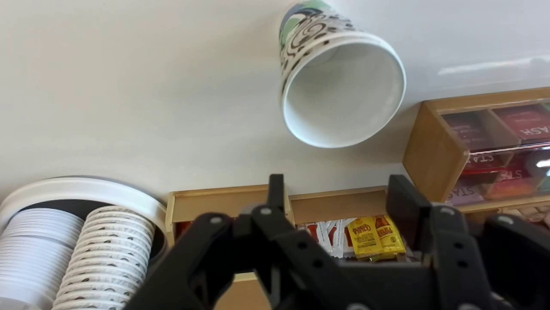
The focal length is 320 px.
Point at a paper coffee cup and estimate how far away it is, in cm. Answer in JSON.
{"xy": [344, 81], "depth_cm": 26.9}
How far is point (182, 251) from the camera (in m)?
0.097
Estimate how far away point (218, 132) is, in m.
0.380
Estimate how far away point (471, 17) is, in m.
0.319
